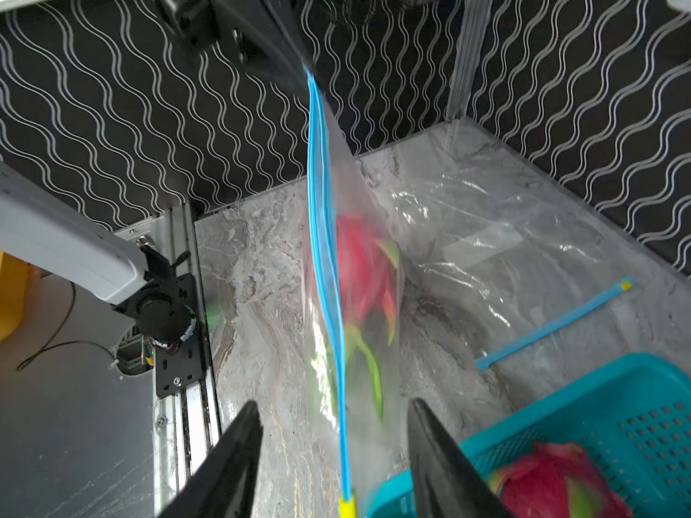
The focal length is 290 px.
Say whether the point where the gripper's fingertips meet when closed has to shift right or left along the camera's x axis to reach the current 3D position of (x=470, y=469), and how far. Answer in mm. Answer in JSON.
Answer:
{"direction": "right", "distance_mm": 31}

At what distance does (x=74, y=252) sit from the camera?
289mm

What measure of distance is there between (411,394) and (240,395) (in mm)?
243

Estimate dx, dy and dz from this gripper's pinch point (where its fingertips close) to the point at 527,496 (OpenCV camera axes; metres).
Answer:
(0.172, 0.158, 0.184)

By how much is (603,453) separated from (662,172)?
41.0 cm

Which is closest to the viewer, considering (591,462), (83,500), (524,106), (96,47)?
(591,462)

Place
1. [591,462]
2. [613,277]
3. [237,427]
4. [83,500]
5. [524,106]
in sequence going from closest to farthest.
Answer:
[237,427] → [591,462] → [83,500] → [613,277] → [524,106]

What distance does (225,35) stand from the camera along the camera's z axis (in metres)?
0.189

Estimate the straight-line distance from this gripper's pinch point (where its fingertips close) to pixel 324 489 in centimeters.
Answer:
33.2

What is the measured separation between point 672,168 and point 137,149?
90.2 centimetres

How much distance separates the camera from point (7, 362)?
1.517 feet

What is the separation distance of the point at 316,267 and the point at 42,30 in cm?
55.1

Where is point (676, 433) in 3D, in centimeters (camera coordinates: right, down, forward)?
(33.6, 16.5, 31.1)

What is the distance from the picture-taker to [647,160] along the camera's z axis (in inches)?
19.07

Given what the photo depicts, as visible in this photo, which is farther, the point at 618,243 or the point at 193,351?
the point at 618,243

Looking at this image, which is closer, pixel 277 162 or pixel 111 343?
pixel 111 343

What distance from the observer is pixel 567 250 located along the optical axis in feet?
1.669

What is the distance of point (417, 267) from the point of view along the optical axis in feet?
1.686

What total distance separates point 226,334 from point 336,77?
1.733 ft

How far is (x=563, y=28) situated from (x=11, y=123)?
93.3 cm

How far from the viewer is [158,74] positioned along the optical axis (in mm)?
475

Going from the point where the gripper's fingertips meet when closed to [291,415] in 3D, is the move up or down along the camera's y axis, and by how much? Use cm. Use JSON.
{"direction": "down", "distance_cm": 15.1}

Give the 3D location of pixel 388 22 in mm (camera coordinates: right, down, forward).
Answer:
(86, -451, 588)

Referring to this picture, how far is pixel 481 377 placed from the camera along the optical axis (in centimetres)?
41.1

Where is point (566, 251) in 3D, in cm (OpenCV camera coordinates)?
(37.7, -1.3, 50.9)

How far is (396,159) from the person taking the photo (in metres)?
0.681

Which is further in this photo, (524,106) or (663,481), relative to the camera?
(524,106)
